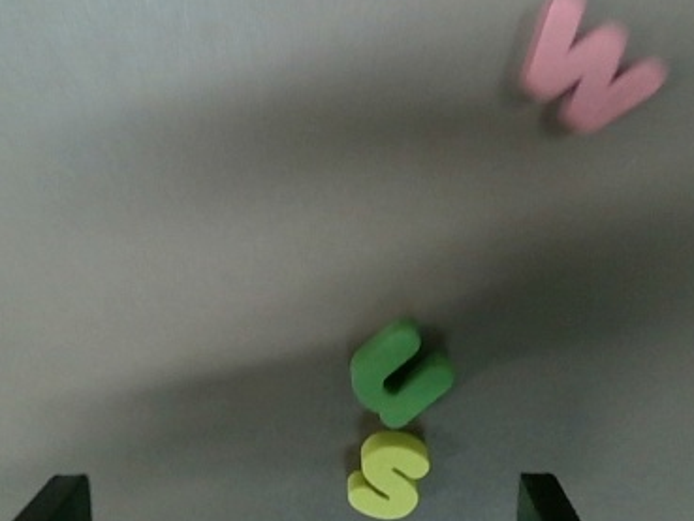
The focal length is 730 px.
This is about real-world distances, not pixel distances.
**how far is it the spot at [469, 294] to the spot at [619, 384]
Tell me briefly.**
approx 5.4 cm

**What's the distance to the spot at [582, 36] from the camera position? Tell me briefly.**
Close to 18.1 cm.

**In this picture, how far from the camera is the spot at [619, 384]? Tell me briefly.**
About 21.3 cm.

**What distance separates the spot at [612, 292] from the camera? Answer in a sentence.**
The depth is 20.4 cm.

**Distance, the spot at [155, 480] to the spot at [256, 488]? Tell me briefly.**
2.9 cm or so.

**The spot at [155, 480] is how far from the camera? Tell me briefly.**
About 21.4 cm from the camera.

**Estimate how far from the lens the spot at [469, 294] is. Tell me briefly.**
Around 20.2 cm.

